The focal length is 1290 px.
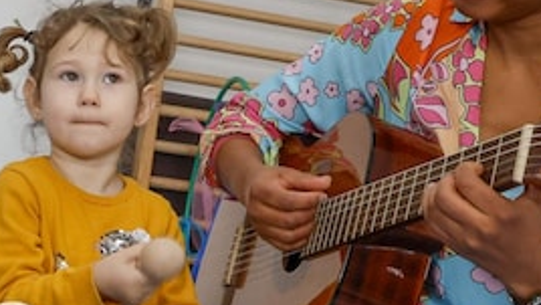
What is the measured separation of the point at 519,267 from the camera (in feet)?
4.02

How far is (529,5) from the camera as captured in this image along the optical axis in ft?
4.93

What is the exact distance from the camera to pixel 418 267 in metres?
1.48

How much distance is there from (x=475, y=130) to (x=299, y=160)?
0.36 meters

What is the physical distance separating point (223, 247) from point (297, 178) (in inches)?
12.5

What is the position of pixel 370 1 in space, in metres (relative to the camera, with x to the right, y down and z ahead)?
(0.32, -0.49, 4.25)

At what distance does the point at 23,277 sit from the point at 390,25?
0.57 meters

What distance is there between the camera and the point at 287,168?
176cm

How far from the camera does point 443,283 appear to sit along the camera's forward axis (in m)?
1.49

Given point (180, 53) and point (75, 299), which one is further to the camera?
point (180, 53)

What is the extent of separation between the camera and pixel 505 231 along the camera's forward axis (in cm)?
121

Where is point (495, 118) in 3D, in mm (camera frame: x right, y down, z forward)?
(259, -40, 1513)

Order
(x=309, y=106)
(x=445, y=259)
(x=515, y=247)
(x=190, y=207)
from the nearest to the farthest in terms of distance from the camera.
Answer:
(x=515, y=247), (x=445, y=259), (x=309, y=106), (x=190, y=207)

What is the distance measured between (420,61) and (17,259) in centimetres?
57

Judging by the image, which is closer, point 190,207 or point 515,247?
point 515,247

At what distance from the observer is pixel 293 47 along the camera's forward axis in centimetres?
430

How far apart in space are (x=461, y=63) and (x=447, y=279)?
0.86ft

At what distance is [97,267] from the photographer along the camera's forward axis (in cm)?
149

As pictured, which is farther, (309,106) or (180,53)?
(180,53)

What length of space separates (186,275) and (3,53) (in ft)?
1.39

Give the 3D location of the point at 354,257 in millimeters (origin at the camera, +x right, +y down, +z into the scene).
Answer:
(101, 127, 1570)

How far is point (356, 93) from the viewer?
5.71 feet

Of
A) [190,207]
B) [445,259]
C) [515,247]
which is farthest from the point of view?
[190,207]
